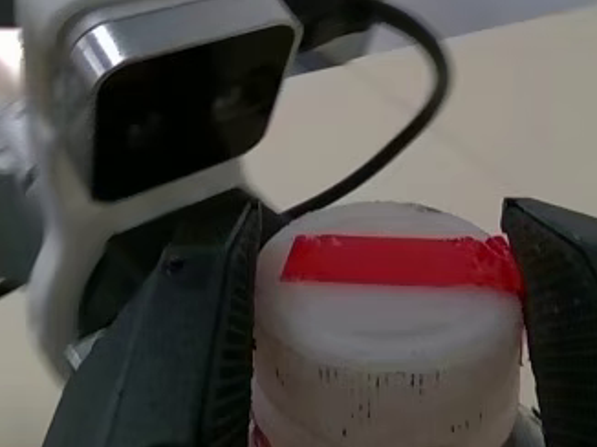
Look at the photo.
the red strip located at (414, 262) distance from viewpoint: 9.4 centimeters
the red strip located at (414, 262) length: 3.0 centimeters
